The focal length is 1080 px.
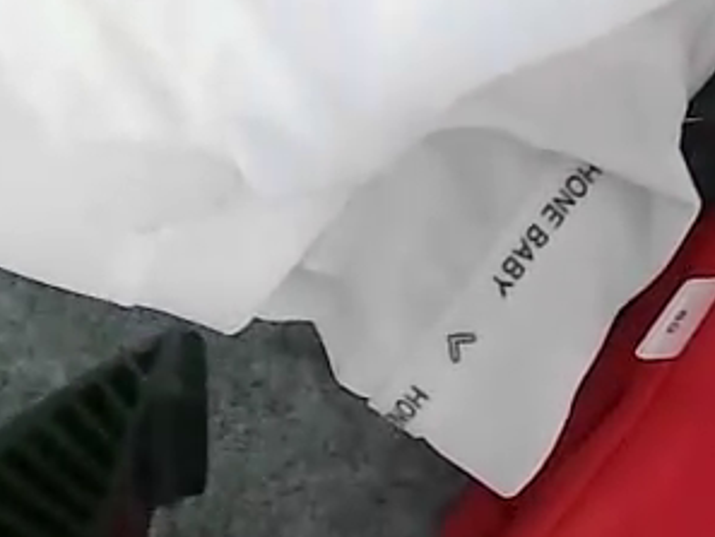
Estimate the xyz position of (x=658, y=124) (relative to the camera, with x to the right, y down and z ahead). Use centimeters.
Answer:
(4.8, -2.3, 17.7)

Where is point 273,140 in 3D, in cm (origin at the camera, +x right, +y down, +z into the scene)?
(-1.3, -2.0, 16.8)

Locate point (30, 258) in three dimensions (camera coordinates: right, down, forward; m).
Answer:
(-0.056, -0.002, 0.182)

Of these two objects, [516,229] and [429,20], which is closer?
[429,20]

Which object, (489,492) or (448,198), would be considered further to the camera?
(489,492)

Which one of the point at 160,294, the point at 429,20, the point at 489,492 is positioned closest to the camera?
the point at 429,20

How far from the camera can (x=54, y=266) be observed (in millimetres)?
183

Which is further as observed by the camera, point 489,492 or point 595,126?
point 489,492

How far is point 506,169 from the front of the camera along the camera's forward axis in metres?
0.19

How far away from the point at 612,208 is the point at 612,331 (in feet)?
0.07

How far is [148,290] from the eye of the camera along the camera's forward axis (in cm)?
18.3

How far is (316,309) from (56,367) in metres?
0.05

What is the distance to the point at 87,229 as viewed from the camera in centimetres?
17.9

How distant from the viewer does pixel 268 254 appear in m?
0.18

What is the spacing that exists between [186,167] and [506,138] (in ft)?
0.18

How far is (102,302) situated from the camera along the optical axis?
0.631 feet

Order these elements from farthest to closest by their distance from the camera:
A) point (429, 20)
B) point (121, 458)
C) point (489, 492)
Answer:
point (489, 492) → point (429, 20) → point (121, 458)

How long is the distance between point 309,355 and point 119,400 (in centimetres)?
9.1

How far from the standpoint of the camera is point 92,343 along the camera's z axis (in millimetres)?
195

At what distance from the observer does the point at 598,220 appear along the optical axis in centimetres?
18.9

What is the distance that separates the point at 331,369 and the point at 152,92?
0.07 meters

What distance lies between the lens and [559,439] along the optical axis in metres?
0.20
